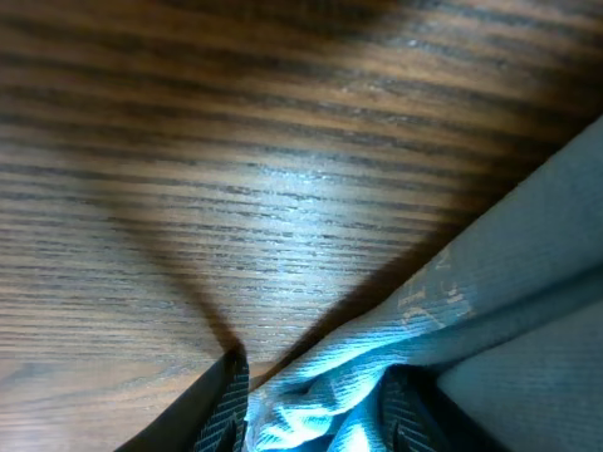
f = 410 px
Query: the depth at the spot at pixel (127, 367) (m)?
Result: Estimated at 0.098 meters.
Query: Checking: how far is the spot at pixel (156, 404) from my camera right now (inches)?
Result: The depth is 4.8 inches.
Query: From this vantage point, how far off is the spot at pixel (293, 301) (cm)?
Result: 7.8 centimeters from the camera.
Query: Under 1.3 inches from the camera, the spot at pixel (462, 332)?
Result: no
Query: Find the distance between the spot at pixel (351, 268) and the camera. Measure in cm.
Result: I'd say 6.9 centimeters.
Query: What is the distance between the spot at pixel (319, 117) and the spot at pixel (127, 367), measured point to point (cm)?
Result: ~8.2 centimeters
